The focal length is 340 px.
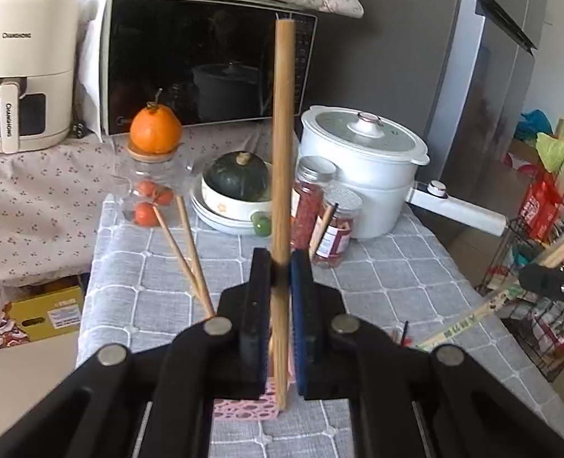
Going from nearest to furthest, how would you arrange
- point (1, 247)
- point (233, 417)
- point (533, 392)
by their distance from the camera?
point (233, 417) < point (533, 392) < point (1, 247)

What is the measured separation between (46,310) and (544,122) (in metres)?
3.008

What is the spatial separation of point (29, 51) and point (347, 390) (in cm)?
61.3

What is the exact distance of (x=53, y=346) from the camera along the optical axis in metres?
0.610

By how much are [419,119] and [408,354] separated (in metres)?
0.763

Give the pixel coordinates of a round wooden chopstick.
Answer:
(280, 168)

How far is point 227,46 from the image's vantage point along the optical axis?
56.2 cm

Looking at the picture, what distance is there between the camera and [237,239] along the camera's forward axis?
1.835 ft

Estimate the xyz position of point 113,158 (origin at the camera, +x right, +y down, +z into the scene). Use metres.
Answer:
(-0.325, -0.125, 0.590)

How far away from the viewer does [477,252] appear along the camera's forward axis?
119.5 cm

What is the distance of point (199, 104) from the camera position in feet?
1.997

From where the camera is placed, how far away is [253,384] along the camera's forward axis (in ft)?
0.241

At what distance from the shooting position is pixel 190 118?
2.013 feet

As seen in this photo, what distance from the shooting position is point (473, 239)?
1262 millimetres

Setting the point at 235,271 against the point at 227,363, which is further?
the point at 235,271

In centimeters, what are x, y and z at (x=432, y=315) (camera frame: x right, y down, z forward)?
(22.9, 14.1, 48.1)

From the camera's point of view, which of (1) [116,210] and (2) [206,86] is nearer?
(1) [116,210]

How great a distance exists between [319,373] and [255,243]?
1.616ft
